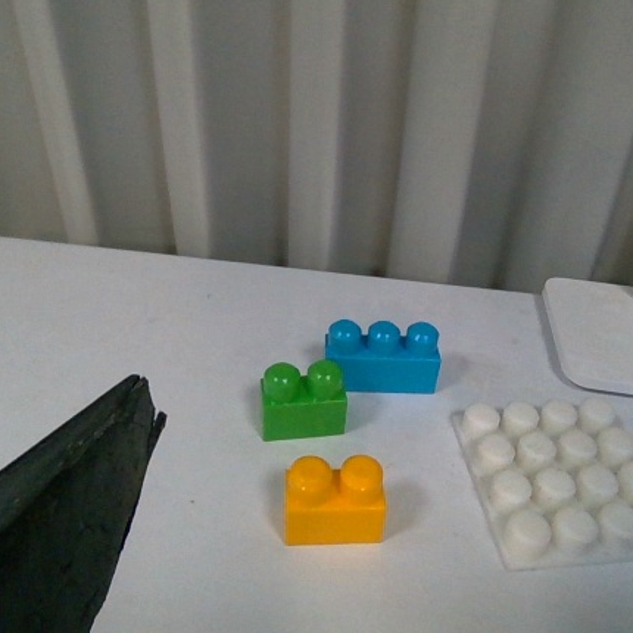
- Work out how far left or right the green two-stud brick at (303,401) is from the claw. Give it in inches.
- 1.3 in to the left
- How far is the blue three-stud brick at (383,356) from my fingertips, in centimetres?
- 38.9 cm
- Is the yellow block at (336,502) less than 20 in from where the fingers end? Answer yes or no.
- yes
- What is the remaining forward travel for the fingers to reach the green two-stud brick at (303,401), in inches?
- 10.2 in
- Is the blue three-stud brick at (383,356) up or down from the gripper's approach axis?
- down
